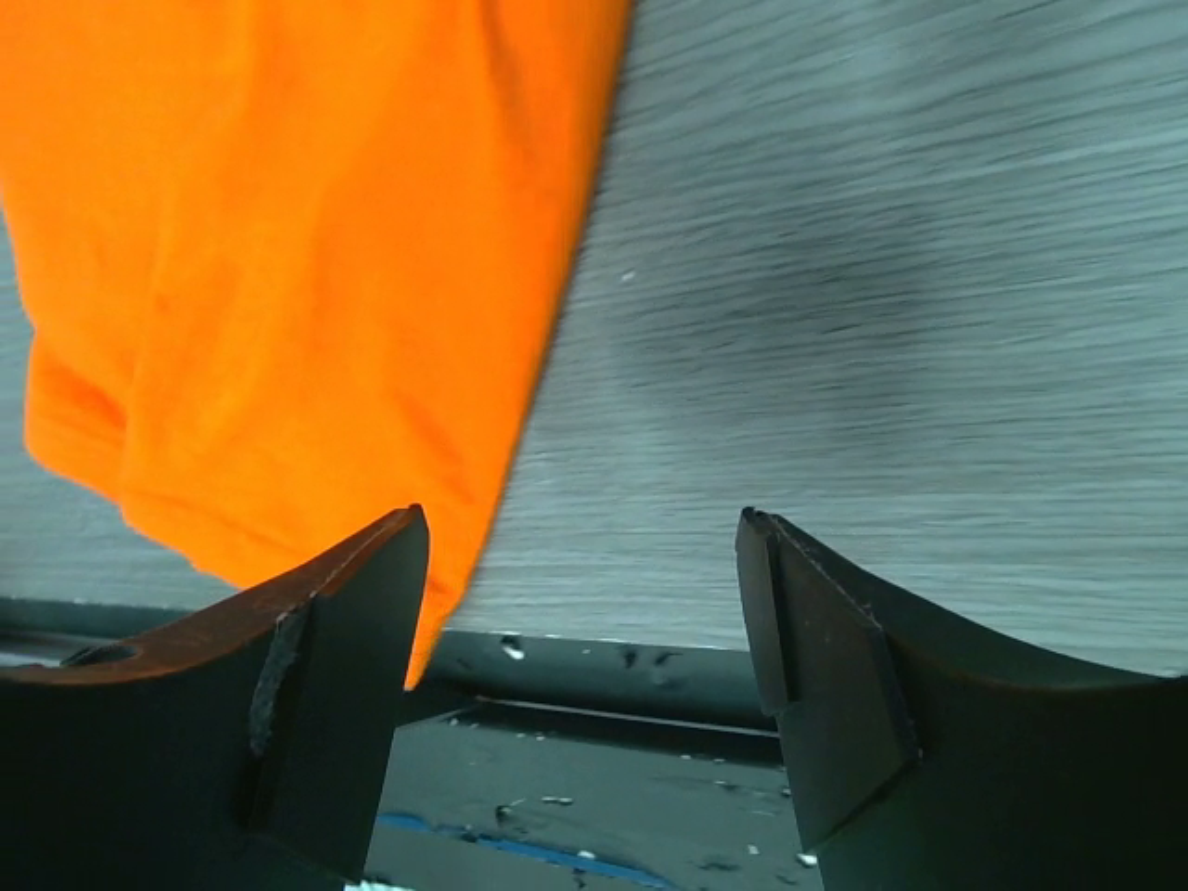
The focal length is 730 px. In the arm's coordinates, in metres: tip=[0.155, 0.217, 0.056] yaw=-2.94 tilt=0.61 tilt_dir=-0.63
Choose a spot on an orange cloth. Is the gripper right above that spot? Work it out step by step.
Orange cloth: pixel (294, 218)
Where the gripper would land: (660, 449)
Error right in the image ≈ -0.104 m
Error up in the image ≈ 0.053 m
Image right, in the arm's axes = (cos(yaw), sin(yaw)) = (cos(-2.94), sin(-2.94)) = (-0.980, -0.200)
Image up, in the arm's axes = (-sin(yaw), cos(yaw)) = (0.200, -0.980)
Move = error right × image right + error up × image up = -0.104 × (-0.980, -0.200) + 0.053 × (0.200, -0.980) = (0.113, -0.031) m
Target = tip + move = (0.155, 0.217) + (0.113, -0.031) = (0.268, 0.186) m
Length of the move = √(0.113² + (-0.031)²) = 0.117 m
Lined up (within 0.02 m)? 0.117 ≥ 0.02, so no
